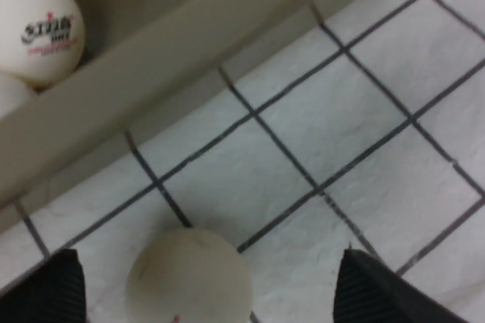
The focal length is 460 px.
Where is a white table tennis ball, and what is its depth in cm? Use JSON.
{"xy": [188, 285], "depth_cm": 12.9}
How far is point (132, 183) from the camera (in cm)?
17.2
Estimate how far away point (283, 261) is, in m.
0.161
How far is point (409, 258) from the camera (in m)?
0.161
